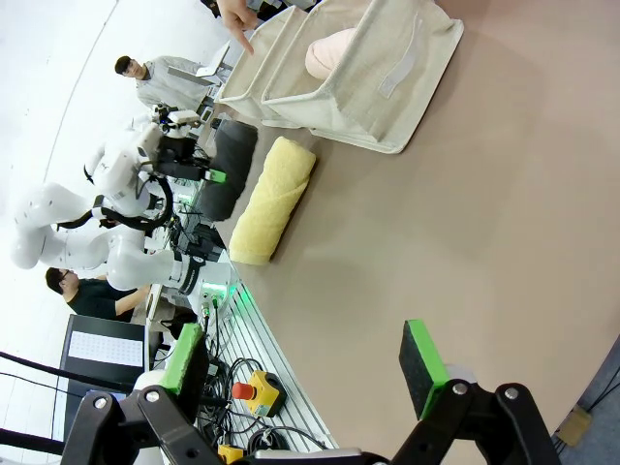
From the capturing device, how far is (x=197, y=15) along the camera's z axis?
4.008 metres

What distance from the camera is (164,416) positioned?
0.293ft

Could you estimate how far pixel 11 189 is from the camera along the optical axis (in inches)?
133.78

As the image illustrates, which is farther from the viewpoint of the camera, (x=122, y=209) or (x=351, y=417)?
(x=122, y=209)

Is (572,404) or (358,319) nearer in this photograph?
(572,404)

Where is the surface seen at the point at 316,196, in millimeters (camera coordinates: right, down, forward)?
(9, -69, 553)

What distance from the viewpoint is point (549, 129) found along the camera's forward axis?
0.256 meters

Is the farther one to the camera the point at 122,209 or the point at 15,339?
the point at 15,339

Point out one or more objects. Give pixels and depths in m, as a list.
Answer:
- screen (102, 348): 1.142 m

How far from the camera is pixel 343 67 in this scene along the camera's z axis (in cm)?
33.7

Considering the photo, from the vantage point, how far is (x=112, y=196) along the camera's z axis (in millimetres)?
665

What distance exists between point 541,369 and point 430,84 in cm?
34.2

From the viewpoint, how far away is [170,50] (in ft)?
13.164

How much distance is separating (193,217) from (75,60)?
3.429 metres

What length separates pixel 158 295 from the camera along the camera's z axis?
218.2 centimetres

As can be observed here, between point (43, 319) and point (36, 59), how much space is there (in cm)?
333.3

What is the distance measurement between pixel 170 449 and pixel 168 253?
1027 millimetres

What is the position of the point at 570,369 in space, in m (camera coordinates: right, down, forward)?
(0.188, 0.094, 0.192)
